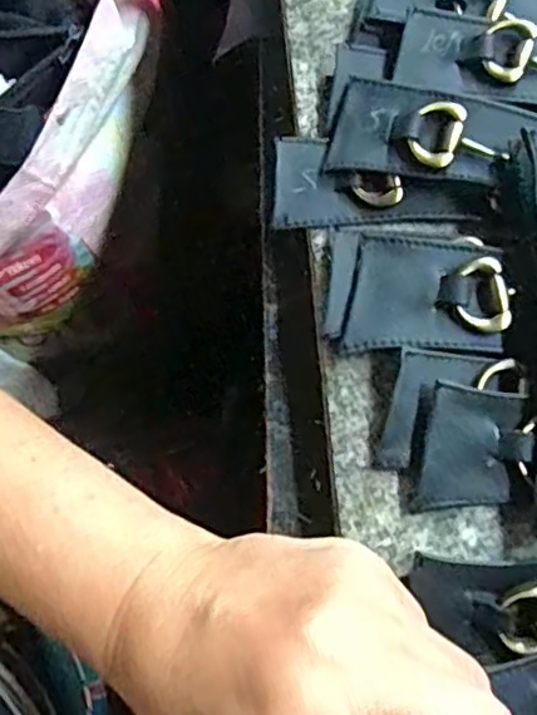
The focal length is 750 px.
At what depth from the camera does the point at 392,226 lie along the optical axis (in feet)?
0.910

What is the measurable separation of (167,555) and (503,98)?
20.5 cm

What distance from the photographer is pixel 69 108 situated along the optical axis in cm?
37.0

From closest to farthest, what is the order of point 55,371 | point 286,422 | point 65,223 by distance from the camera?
point 286,422, point 65,223, point 55,371

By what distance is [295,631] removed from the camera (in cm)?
21.2

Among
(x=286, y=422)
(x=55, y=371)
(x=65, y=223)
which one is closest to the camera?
(x=286, y=422)

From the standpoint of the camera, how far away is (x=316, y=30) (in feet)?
0.978

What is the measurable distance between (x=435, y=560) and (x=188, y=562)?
8.0cm

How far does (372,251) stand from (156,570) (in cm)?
13.0

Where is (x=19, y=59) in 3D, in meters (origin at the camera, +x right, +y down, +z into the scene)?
(-0.129, -0.153, 0.370)

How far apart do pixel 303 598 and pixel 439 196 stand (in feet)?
0.488

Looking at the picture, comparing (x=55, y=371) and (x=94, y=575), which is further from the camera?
(x=55, y=371)

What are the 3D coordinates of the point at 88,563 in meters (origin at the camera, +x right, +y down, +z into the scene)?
(-0.058, 0.066, 0.257)

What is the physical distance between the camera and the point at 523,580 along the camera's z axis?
9.93 inches

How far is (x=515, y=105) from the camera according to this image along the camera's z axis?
0.890 ft

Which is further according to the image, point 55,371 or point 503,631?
point 55,371

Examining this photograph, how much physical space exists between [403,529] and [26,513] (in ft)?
0.416

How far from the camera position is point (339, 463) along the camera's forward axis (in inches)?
10.33

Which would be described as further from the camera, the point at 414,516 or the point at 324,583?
the point at 414,516

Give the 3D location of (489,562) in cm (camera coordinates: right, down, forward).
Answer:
(7.2, 6.5, 25.2)

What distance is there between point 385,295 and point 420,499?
6.9cm

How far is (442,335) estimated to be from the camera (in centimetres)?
26.1

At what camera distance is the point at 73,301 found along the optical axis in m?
0.473
